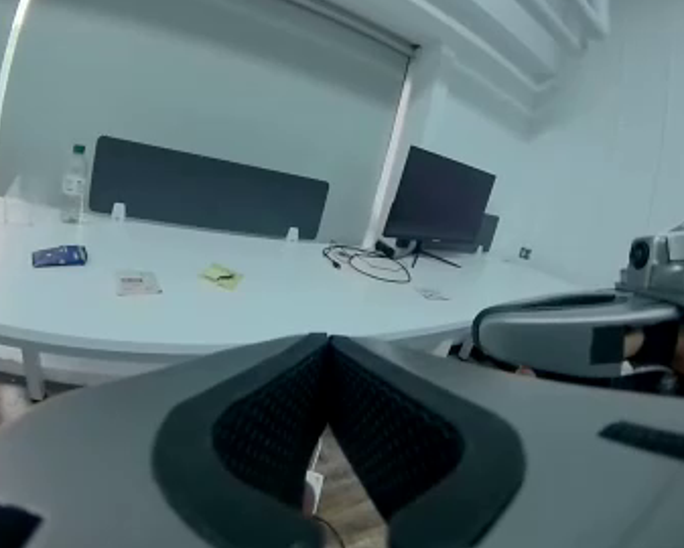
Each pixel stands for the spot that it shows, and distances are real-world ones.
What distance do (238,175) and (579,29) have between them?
82.02 inches

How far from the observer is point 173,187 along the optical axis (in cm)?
83.9

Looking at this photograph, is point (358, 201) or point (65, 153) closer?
point (65, 153)

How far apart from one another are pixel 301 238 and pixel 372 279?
1.070ft

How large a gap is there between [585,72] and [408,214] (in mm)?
1593

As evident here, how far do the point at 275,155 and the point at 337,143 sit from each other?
0.31m

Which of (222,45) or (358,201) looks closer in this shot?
(222,45)

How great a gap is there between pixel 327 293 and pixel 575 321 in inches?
27.61

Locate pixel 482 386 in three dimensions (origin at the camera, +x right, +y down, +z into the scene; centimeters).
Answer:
(3.4, 2.9, 7.3)

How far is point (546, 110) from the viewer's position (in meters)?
1.60

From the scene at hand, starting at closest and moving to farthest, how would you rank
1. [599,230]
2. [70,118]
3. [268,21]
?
[70,118]
[268,21]
[599,230]

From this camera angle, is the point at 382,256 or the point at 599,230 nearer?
the point at 382,256

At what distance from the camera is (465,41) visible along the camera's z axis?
1.20 meters

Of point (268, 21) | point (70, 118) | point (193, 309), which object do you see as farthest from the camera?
point (268, 21)

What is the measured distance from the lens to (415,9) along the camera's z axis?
100.7 centimetres

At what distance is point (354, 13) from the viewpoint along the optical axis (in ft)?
3.48

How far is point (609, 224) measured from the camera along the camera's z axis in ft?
4.62

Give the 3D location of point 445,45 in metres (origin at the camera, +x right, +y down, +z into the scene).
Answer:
(0.530, -1.075, 1.175)

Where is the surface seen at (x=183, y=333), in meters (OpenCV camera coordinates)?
(-0.264, 0.111, 0.496)

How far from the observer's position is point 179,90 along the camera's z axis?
0.93m

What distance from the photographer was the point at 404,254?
134.8cm

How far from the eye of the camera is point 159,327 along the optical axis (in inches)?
19.02

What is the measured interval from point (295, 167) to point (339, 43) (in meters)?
0.62
